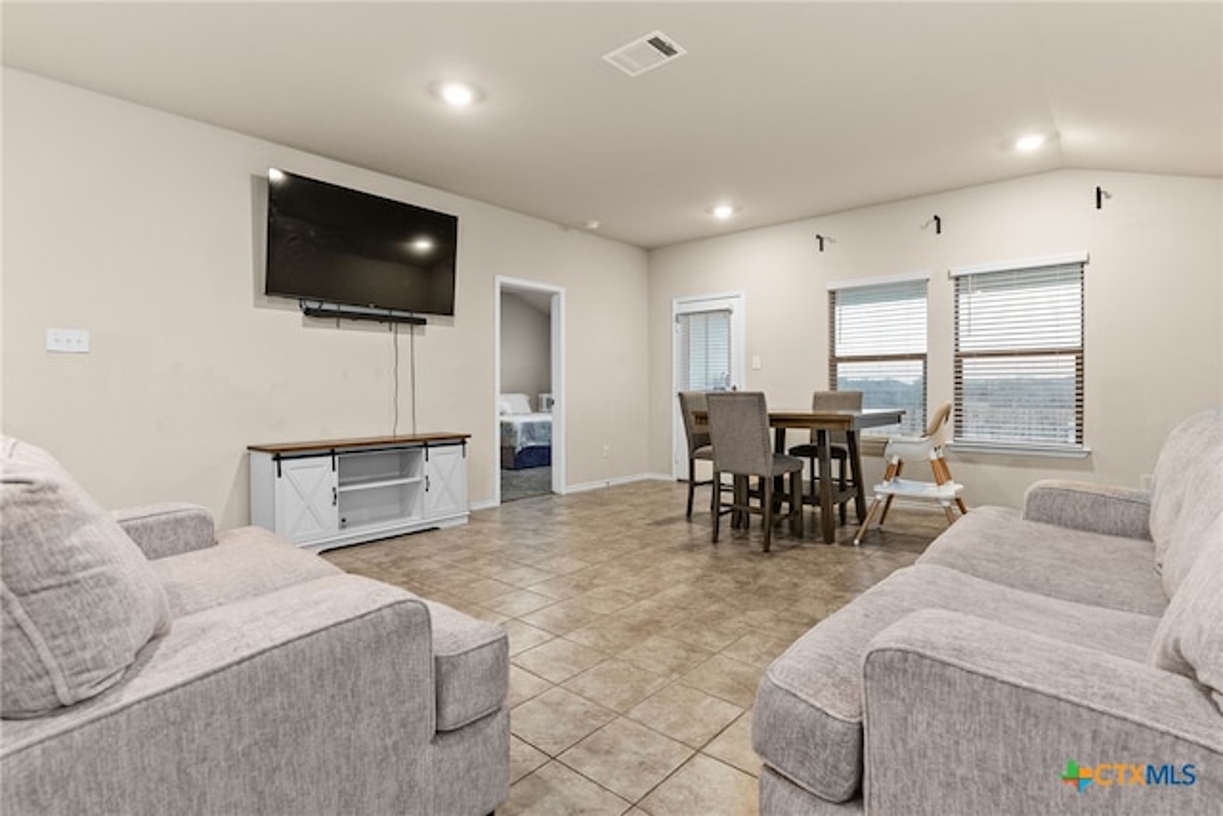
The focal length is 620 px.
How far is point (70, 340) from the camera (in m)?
3.176
